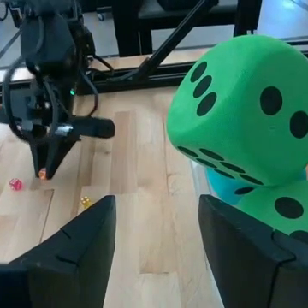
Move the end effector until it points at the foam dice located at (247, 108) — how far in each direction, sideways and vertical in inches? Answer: 2.1 inches to the right, 1.1 inches up
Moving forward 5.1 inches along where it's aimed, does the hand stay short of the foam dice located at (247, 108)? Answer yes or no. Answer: No
